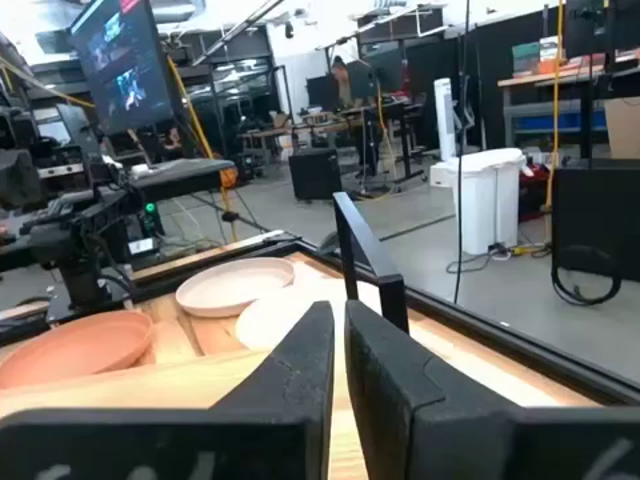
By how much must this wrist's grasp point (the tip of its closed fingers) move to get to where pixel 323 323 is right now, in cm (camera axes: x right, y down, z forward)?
(-0.5, -0.2, -2.0)

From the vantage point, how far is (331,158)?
4.527 m

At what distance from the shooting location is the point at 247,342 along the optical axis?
49.8cm

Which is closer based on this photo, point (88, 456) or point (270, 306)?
point (88, 456)

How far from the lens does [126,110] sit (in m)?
1.217

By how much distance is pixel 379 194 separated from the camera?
4595mm

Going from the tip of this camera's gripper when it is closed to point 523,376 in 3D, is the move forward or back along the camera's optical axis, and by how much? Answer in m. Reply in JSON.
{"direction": "forward", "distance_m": 0.273}

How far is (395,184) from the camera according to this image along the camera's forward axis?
4671 millimetres

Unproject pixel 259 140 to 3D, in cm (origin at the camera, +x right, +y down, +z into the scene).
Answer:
(-74.2, -120.5, 521.4)

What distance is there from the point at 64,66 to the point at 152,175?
3547 mm

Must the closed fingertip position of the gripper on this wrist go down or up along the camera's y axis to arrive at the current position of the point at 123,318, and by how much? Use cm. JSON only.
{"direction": "down", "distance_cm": 9.1}

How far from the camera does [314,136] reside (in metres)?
5.058

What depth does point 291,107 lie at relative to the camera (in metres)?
5.052

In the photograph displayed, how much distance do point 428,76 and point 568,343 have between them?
364.8 centimetres

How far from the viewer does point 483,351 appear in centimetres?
42.4

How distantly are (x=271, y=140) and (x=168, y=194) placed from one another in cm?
429.5

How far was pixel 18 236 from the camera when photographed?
0.583 meters

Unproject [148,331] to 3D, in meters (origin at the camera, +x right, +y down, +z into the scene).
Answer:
(-0.219, 0.117, 0.540)

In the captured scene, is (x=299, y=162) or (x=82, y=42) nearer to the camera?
(x=82, y=42)

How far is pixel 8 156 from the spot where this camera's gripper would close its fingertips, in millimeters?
522

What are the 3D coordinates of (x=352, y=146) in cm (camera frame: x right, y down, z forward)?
(37.9, -110.8, 511.2)

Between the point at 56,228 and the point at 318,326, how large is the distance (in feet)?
2.046

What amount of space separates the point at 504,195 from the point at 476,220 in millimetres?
222

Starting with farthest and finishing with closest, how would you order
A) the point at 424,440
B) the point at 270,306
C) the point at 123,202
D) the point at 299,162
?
1. the point at 299,162
2. the point at 123,202
3. the point at 270,306
4. the point at 424,440

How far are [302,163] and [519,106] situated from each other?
227.7 cm

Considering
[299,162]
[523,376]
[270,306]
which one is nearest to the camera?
[523,376]

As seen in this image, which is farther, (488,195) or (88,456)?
(488,195)
